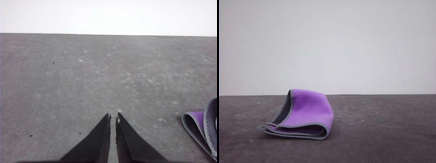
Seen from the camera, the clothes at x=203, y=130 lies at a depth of 24.5 cm.
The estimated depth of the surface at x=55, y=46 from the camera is 54.7 cm.
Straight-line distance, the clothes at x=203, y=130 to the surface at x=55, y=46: 50.2 cm.
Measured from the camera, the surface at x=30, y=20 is 62.7 cm away.
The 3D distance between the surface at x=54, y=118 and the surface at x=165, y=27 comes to 68.6 cm.
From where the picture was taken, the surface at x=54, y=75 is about 38.9 cm away.
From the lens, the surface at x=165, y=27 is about 75.6 cm away.
